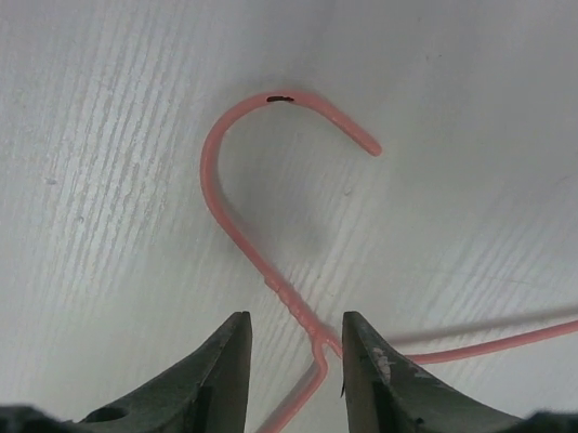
Question: I need the distance from the fingertips to the hook @ (x=242, y=109). Report lengths in centimeters. Answer in a sentence.
Answer: Measured at the fingertips, my distance to the hook @ (x=242, y=109) is 6.8 cm.

